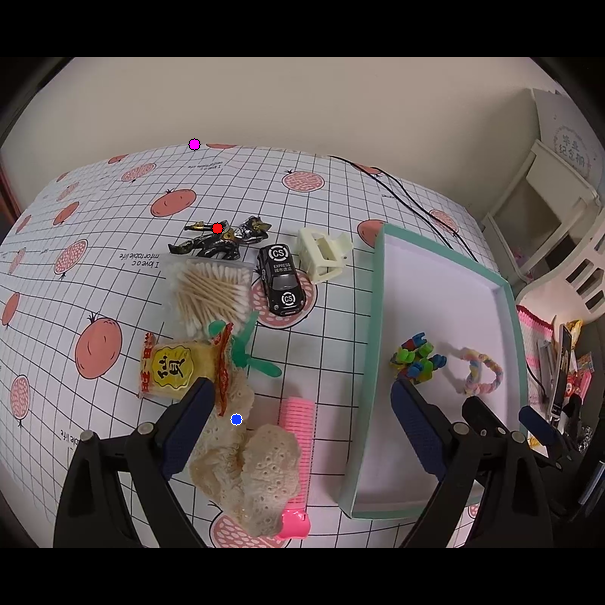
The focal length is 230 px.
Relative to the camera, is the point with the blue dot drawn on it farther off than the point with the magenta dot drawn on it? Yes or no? no
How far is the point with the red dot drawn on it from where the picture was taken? 207 mm
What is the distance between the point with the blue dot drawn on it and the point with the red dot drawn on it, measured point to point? 176 mm
